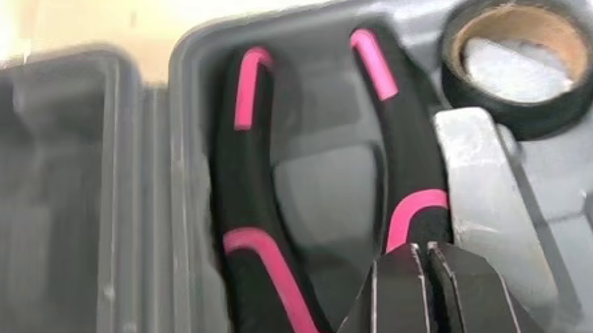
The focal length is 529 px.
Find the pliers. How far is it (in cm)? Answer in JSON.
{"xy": [258, 296], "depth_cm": 10.6}
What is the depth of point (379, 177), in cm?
12.5
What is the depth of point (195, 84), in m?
0.135
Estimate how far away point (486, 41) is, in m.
0.139
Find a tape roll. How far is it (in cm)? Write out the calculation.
Position in the image: (523, 58)
Opposite edges: (444, 29), (591, 99)
Apparent span = sqrt((591 - 444)^2 + (99 - 29)^2) = 163 px
Real span: about 4.1 cm
Depth = focal length * real span / apparent span = 529 * 4.1 / 163 = 13.3 cm
